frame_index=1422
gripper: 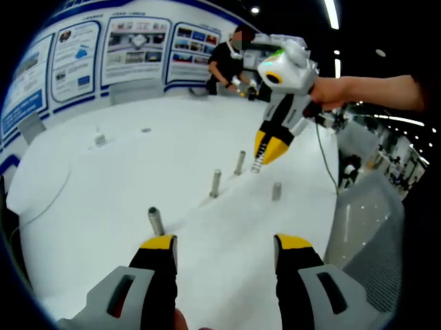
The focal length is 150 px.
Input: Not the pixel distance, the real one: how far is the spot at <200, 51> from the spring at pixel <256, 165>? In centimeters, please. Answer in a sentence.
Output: That's roughly 262.6 cm.
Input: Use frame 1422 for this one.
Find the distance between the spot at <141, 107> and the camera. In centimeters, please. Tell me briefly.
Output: Close to 68.5 cm.
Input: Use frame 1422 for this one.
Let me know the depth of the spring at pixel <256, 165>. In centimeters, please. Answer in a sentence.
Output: It's 23.8 cm away.
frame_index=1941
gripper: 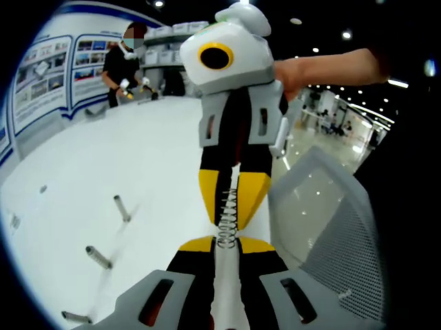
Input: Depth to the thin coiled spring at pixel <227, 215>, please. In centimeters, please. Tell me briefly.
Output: Roughly 11.5 cm.
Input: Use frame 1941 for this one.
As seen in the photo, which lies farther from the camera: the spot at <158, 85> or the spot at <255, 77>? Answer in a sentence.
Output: The farther one is the spot at <158, 85>.
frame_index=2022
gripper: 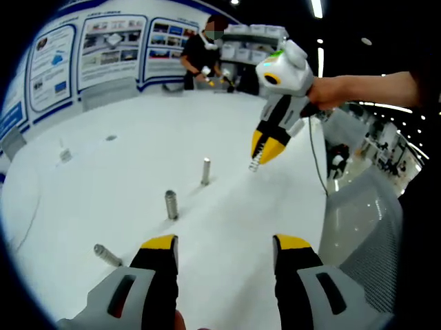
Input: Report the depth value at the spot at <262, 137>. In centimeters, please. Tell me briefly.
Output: 23.8 cm or so.
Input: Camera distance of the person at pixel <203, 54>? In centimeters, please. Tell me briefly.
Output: Approximately 100.9 cm.
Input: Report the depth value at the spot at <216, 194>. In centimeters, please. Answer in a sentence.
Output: The camera is 27.0 cm from the spot at <216, 194>.
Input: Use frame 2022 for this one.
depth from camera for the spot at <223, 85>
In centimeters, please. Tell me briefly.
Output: About 148.6 cm from the camera.
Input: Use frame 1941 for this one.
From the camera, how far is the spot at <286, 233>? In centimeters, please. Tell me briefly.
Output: About 24.5 cm.
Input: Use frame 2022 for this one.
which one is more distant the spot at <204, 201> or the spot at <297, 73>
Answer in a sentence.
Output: It's the spot at <204, 201>.
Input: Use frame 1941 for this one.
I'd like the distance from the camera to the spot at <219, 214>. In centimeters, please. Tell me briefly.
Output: 11.8 cm from the camera.
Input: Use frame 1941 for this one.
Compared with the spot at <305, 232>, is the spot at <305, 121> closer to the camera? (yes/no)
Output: No.
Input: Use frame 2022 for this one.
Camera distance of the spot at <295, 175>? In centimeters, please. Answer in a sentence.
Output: It's 36.7 cm away.
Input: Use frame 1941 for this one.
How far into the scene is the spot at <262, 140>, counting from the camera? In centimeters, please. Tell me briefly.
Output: Approximately 10.8 cm.
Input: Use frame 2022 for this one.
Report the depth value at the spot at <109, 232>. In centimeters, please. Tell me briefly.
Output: 15.9 cm or so.
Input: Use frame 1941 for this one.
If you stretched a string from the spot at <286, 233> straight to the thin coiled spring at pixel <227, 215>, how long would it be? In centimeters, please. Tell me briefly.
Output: Close to 19.7 cm.
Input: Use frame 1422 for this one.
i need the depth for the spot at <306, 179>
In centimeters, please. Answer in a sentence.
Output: The camera is 37.7 cm from the spot at <306, 179>.
